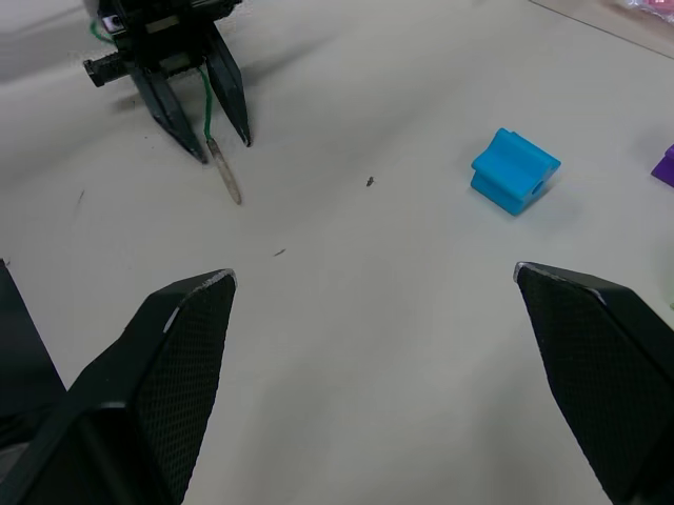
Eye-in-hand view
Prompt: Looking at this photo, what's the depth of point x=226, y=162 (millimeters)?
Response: 231

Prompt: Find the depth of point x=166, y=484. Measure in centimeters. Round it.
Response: 6

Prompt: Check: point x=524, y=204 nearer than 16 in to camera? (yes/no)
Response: yes

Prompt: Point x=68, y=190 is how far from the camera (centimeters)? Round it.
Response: 22

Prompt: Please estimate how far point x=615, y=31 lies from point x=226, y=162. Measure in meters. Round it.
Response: 0.31

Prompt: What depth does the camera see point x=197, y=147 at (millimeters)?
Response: 226

